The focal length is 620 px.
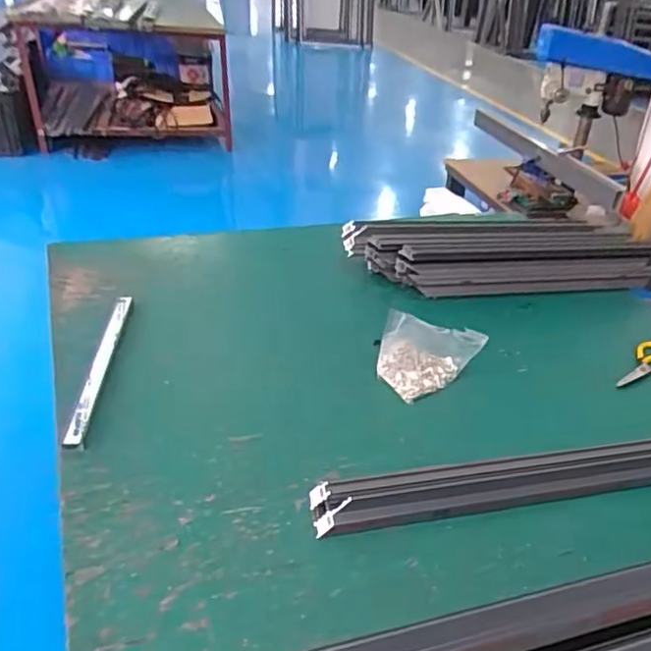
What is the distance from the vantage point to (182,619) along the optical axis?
69.6 centimetres

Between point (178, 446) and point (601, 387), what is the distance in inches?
29.08

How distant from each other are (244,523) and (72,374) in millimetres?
397

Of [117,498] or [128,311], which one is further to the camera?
[128,311]

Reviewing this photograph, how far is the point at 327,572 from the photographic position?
2.447 feet

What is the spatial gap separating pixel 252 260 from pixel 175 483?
66.0 cm

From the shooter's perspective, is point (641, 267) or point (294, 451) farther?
point (641, 267)

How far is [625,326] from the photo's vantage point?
128.5 cm

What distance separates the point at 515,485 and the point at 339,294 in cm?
66.7

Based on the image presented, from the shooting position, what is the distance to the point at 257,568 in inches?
29.72

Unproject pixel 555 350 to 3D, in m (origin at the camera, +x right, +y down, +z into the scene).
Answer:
(0.457, 0.050, 1.174)

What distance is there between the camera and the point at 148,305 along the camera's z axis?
1263 mm

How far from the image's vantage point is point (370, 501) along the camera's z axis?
0.793m

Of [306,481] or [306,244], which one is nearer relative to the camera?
[306,481]

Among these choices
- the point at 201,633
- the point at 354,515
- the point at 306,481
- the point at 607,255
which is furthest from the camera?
the point at 607,255

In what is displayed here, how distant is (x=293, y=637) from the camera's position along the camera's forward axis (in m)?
0.674

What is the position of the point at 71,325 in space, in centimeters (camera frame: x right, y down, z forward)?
(-43.2, 0.5, 117.1)

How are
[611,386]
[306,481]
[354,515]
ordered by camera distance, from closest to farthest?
[354,515], [306,481], [611,386]

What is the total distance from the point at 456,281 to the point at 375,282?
0.586ft

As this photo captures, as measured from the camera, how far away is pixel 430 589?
0.718m

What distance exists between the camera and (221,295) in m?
1.326

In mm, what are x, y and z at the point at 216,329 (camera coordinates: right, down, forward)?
(-200, 12, 1242)

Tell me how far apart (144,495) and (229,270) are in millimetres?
633
